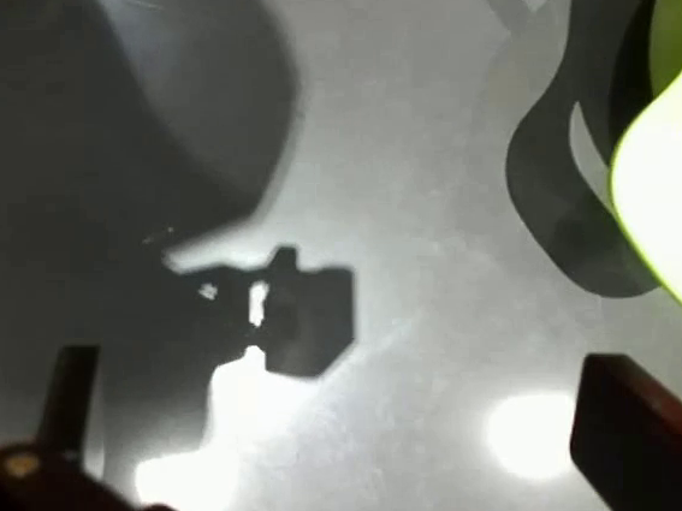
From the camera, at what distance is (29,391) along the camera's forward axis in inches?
13.47

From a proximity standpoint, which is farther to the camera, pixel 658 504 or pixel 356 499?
pixel 356 499

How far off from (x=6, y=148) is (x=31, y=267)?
49 millimetres

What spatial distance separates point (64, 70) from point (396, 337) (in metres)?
0.175

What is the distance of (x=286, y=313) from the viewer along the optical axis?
365 mm

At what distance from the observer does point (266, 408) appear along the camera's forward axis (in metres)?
0.363

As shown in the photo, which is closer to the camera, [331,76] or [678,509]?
[678,509]

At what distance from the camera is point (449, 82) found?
38.0 cm

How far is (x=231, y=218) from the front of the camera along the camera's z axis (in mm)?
360

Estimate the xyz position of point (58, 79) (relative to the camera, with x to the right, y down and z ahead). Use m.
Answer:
(-0.114, -0.071, 0.346)

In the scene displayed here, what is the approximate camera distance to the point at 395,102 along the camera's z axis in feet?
1.232

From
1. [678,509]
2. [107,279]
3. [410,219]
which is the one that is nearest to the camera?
[678,509]

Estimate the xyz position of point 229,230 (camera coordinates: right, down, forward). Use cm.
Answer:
(-4.6, -1.0, 36.0)

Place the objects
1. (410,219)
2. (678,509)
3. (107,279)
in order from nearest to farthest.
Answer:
(678,509)
(107,279)
(410,219)

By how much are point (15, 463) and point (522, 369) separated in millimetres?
303

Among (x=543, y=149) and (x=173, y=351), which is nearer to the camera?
(x=173, y=351)

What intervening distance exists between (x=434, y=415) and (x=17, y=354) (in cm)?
17.5

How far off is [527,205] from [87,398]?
11.14 inches

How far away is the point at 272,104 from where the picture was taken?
1.196 ft

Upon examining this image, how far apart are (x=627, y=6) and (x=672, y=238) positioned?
0.425 ft

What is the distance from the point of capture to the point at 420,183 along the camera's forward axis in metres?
0.377

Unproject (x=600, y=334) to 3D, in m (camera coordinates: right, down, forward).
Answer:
(0.106, 0.034, 0.394)

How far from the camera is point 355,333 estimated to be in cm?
37.2
